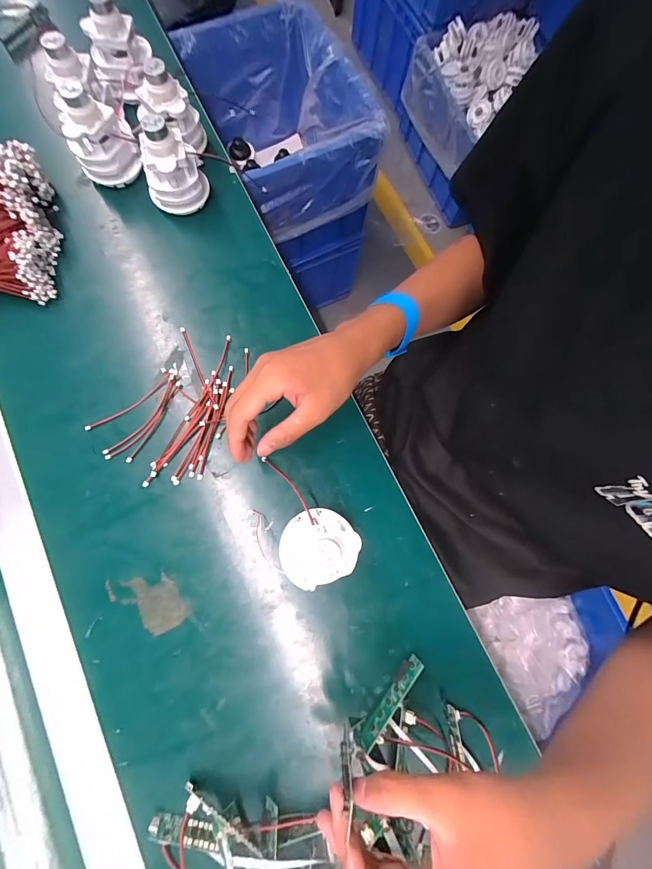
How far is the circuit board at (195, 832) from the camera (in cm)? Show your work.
Edge pixels: (147, 829), (218, 842)
True size ≈ 5.9 cm
Size in pixels = √((218 − 147)² + (842 − 829)²) = 72 px
Focal length ≈ 340 px
Distance from the camera = focal length × true size / size in pixels = 340 × 5.9 / 72 = 27.9 cm
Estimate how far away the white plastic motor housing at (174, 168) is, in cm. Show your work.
Edge pixels: (160, 114), (183, 216)
True size ≈ 12.0 cm
Size in pixels = √((183 − 160)² + (216 − 114)²) = 105 px
Distance from the camera = focal length × true size / size in pixels = 340 × 12.0 / 105 = 38.9 cm
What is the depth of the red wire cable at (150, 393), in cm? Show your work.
Edge pixels: (88, 431), (174, 370)
True size ≈ 11.4 cm
Size in pixels = √((174 − 88)² + (431 − 370)²) = 105 px
Distance from the camera = focal length × true size / size in pixels = 340 × 11.4 / 105 = 36.9 cm
